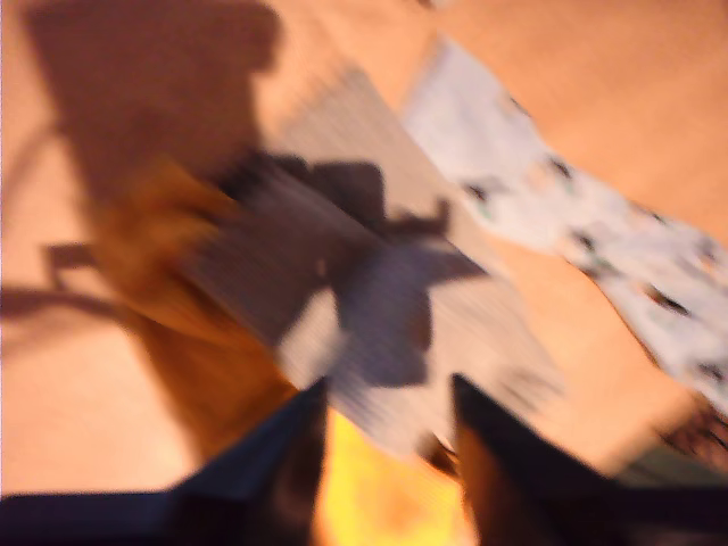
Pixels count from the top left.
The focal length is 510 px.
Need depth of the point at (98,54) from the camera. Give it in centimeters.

Approximately 23.2cm.

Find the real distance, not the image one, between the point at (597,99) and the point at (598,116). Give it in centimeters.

Approximately 0.9cm.

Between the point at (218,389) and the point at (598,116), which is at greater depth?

The point at (598,116).

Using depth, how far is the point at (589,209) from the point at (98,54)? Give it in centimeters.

Approximately 24.8cm.

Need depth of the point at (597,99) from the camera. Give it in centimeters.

Approximately 28.5cm.

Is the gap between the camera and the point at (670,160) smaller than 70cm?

Yes.

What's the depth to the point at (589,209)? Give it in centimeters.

Approximately 27.0cm.

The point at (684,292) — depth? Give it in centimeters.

Approximately 28.5cm.

